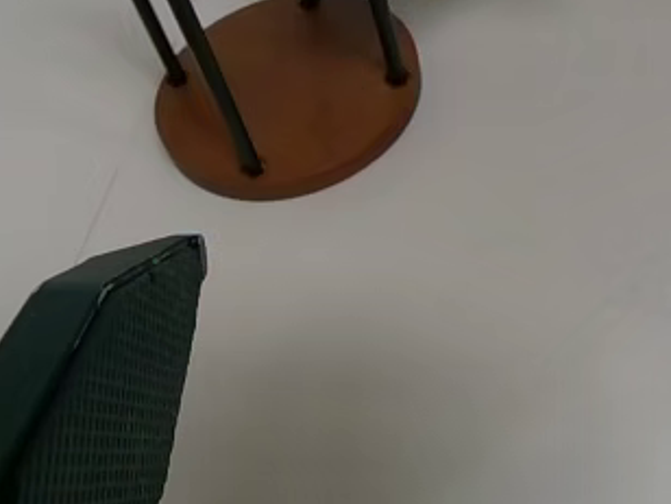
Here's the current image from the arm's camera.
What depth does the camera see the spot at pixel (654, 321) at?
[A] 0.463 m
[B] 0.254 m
[B]
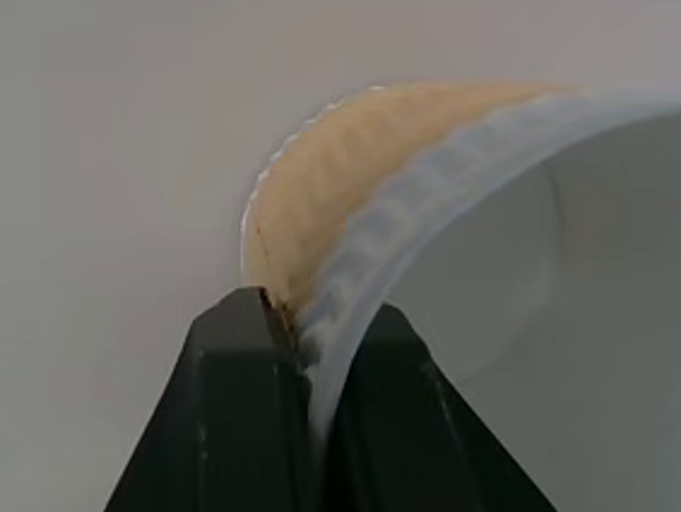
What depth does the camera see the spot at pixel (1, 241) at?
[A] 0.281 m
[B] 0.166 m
[B]
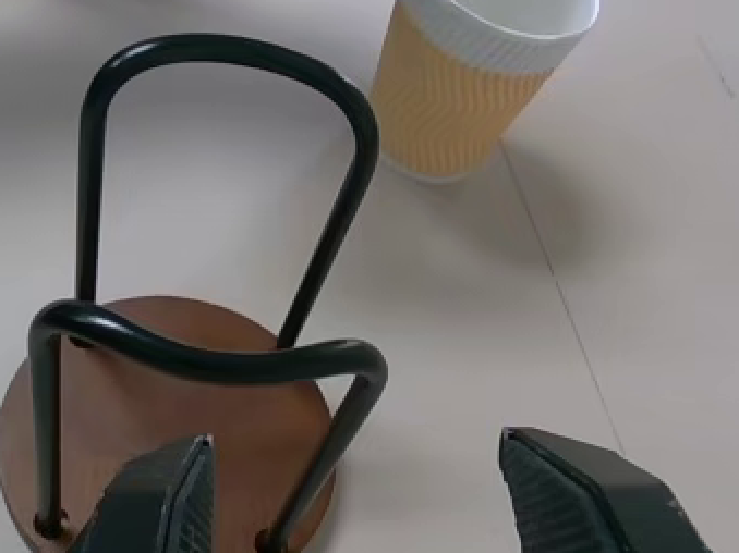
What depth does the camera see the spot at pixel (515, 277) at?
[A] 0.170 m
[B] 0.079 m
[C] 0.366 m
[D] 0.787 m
[C]
